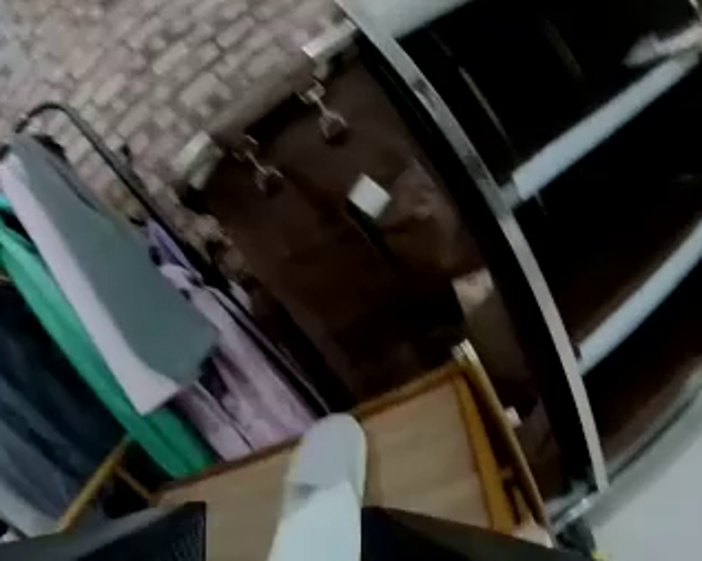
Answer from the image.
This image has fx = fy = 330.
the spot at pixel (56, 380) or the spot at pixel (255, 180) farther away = spot at pixel (56, 380)
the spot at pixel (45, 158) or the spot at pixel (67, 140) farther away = spot at pixel (67, 140)
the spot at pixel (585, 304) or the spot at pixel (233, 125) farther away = spot at pixel (585, 304)
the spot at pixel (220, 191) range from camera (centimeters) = 44
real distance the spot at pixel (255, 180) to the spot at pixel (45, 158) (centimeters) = 41
